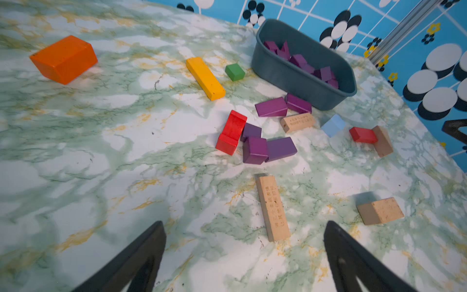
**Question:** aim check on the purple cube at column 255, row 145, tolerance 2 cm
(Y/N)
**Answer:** N.

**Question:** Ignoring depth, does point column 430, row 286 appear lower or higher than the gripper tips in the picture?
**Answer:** Lower.

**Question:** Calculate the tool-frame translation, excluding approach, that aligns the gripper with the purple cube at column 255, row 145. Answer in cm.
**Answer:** 2.1 cm right, 3.1 cm down.

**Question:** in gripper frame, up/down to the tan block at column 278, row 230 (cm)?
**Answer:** 10.2 cm down.

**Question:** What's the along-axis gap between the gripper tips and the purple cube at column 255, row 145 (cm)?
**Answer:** 14.8 cm.

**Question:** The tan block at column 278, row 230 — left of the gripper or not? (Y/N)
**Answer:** N.

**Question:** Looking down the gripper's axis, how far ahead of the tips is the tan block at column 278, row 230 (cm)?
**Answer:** 7.0 cm.

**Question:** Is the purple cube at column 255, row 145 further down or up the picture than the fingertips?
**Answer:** Up.

